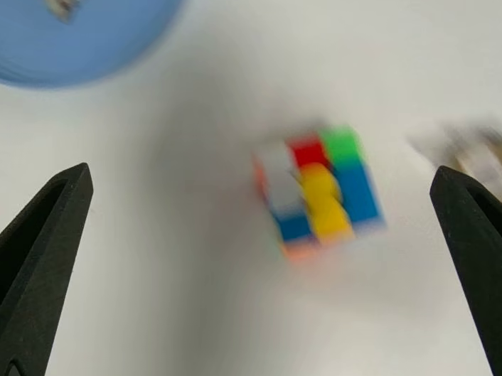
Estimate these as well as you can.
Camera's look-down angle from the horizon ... 77°
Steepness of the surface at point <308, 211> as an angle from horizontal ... 4°
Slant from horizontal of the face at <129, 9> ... 5°
